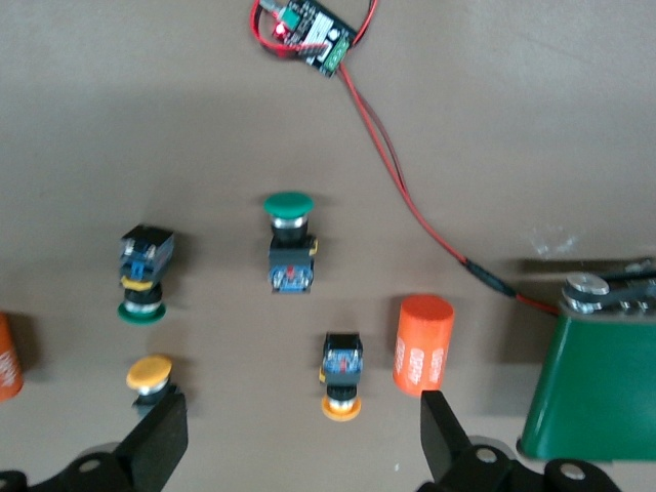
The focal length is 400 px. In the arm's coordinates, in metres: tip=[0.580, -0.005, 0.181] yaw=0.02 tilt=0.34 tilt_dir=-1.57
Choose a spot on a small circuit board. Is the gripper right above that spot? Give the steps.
Small circuit board: pixel (308, 21)
Spot straight below the gripper: (319, 229)
Gap right in the picture ≈ -0.002 m
Gap up in the picture ≈ 0.154 m
Picture right, in the arm's axes = (cos(yaw), sin(yaw)) = (cos(0.02), sin(0.02)) = (1.000, 0.020)
Picture up, in the arm's axes = (-sin(yaw), cos(yaw)) = (-0.020, 1.000)
Move = gap right × picture right + gap up × picture up = -0.002 × (1.000, 0.020) + 0.154 × (-0.020, 1.000) = (-0.005, 0.154) m
Target = tip + move = (0.580, -0.005) + (-0.005, 0.154) = (0.575, 0.149) m
Distance to move = √((-0.005)² + 0.154²) = 0.154 m
Lined up (within 0.02 m)? 0.154 ≥ 0.02, so no
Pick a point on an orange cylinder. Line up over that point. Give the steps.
Orange cylinder: pixel (423, 344)
Spot straight below the gripper: (319, 229)
Gap right in the picture ≈ 0.086 m
Gap up in the picture ≈ -0.088 m
Picture right, in the arm's axes = (cos(yaw), sin(yaw)) = (cos(0.02), sin(0.02)) = (1.000, 0.020)
Picture up, in the arm's axes = (-sin(yaw), cos(yaw)) = (-0.020, 1.000)
Move = gap right × picture right + gap up × picture up = 0.086 × (1.000, 0.020) + (-0.088) × (-0.020, 1.000) = (0.088, -0.086) m
Target = tip + move = (0.580, -0.005) + (0.088, -0.086) = (0.668, -0.091) m
Distance to move = √(0.088² + (-0.086)²) = 0.123 m
Lined up to begin with (within 0.02 m)? 0.123 ≥ 0.02, so no
